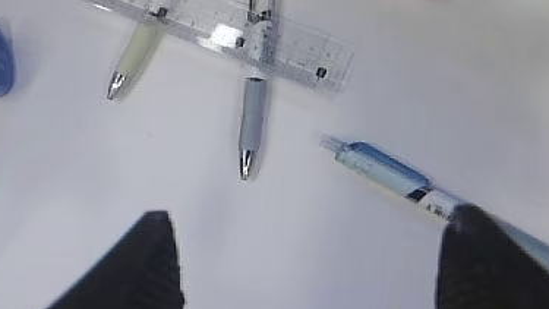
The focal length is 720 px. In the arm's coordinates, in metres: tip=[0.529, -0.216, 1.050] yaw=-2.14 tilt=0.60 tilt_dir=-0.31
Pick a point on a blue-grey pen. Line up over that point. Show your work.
Blue-grey pen: at (368, 160)
Where the gripper would land: (381, 200)
Error right in the image: about -0.006 m
Error up in the image: about 0.021 m
Image right, in the arm's axes = (cos(yaw), sin(yaw)) = (cos(-2.14), sin(-2.14)) = (-0.539, -0.842)
Image up, in the arm's axes = (-sin(yaw), cos(yaw)) = (0.842, -0.539)
Move = error right * image right + error up * image up = -0.006 * (-0.539, -0.842) + 0.021 * (0.842, -0.539) = (0.021, -0.006) m
Goal = tip + move = (0.529, -0.216) + (0.021, -0.006) = (0.550, -0.222) m
Distance to move = sqrt(0.021^2 + (-0.006)^2) = 0.022 m
Lined up before moving (within 0.02 m)? 0.022 >= 0.02, so no
